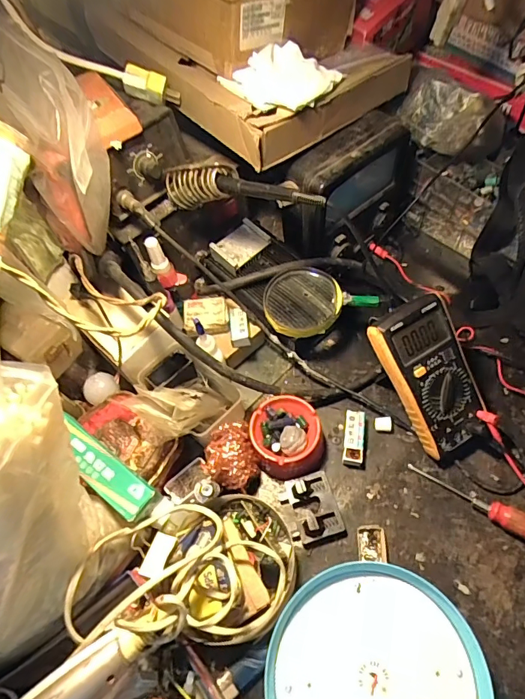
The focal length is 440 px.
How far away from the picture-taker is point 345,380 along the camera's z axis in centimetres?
55.4

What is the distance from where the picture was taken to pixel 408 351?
457 mm

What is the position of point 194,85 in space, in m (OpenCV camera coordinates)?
(-0.073, -0.287, 0.486)

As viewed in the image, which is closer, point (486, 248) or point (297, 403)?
point (297, 403)

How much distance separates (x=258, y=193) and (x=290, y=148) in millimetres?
95

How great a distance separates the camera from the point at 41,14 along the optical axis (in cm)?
71.9

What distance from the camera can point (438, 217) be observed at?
636 mm

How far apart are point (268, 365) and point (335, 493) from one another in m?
0.184

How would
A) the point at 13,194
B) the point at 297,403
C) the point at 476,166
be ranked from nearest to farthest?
the point at 13,194 → the point at 297,403 → the point at 476,166

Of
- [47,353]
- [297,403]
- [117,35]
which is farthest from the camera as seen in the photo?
[117,35]

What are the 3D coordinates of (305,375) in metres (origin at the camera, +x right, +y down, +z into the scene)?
(0.056, 0.034, 0.566)

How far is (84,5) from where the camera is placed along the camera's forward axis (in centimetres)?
58.4

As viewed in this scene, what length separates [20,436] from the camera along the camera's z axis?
25.6 cm

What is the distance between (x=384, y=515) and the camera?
46.9 cm

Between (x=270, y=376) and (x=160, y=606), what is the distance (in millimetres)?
294

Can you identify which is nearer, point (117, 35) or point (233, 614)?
point (233, 614)

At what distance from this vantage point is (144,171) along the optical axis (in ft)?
1.665

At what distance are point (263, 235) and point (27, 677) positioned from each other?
0.538 m

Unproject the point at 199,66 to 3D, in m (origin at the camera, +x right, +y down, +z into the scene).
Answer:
(-0.073, -0.331, 0.522)

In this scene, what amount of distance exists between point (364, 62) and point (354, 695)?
2.163 ft

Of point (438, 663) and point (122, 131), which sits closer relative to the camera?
point (438, 663)

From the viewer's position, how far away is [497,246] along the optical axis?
0.567 metres

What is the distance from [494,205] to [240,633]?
0.558m
